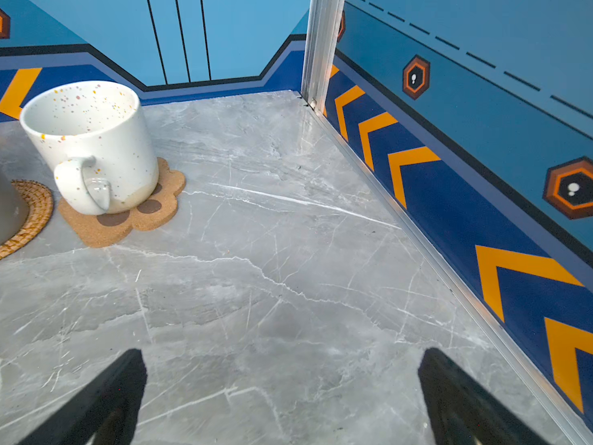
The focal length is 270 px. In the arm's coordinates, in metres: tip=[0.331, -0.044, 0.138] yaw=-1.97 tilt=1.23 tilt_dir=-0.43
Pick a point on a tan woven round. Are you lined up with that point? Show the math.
Tan woven round: at (38, 197)
Spot straight below the gripper: (270, 422)
Offset right in the image ≈ -0.254 m
Offset up in the image ≈ 0.183 m
Image right, in the arm's axes = (cos(yaw), sin(yaw)) = (cos(-1.97), sin(-1.97)) = (-0.389, -0.921)
Image up, in the arm's axes = (-sin(yaw), cos(yaw)) = (0.921, -0.389)
Move = offset right × image right + offset up × image up = -0.254 × (-0.389, -0.921) + 0.183 × (0.921, -0.389) = (0.267, 0.163) m
Target = tip + move = (0.331, -0.044) + (0.267, 0.163) = (0.598, 0.119) m
Distance to move = √(0.267² + 0.163²) = 0.313 m
Lined up (within 0.02 m)? 0.313 ≥ 0.02, so no
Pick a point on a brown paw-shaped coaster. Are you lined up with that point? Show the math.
Brown paw-shaped coaster: at (100, 230)
Spot straight below the gripper: (270, 422)
Offset right in the image ≈ -0.174 m
Offset up in the image ≈ 0.144 m
Image right, in the arm's axes = (cos(yaw), sin(yaw)) = (cos(-1.97), sin(-1.97)) = (-0.389, -0.921)
Image up, in the arm's axes = (-sin(yaw), cos(yaw)) = (0.921, -0.389)
Move = offset right × image right + offset up × image up = -0.174 × (-0.389, -0.921) + 0.144 × (0.921, -0.389) = (0.200, 0.104) m
Target = tip + move = (0.331, -0.044) + (0.200, 0.104) = (0.531, 0.060) m
Distance to move = √(0.200² + 0.104²) = 0.225 m
Lined up (within 0.02 m)? 0.225 ≥ 0.02, so no
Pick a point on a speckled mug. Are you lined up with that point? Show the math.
Speckled mug: at (84, 121)
Spot straight below the gripper: (270, 422)
Offset right in the image ≈ -0.200 m
Offset up in the image ≈ 0.225 m
Image right, in the arm's axes = (cos(yaw), sin(yaw)) = (cos(-1.97), sin(-1.97)) = (-0.389, -0.921)
Image up, in the arm's axes = (-sin(yaw), cos(yaw)) = (0.921, -0.389)
Move = offset right × image right + offset up × image up = -0.200 × (-0.389, -0.921) + 0.225 × (0.921, -0.389) = (0.285, 0.097) m
Target = tip + move = (0.331, -0.044) + (0.285, 0.097) = (0.616, 0.053) m
Distance to move = √(0.285² + 0.097²) = 0.301 m
Lined up (within 0.02 m)? 0.301 ≥ 0.02, so no
